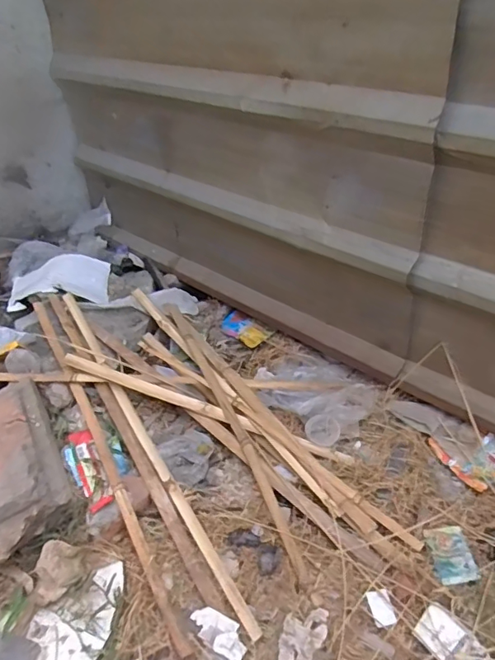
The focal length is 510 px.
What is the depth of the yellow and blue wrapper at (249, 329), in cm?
137.4
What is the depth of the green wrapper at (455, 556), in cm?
88.8
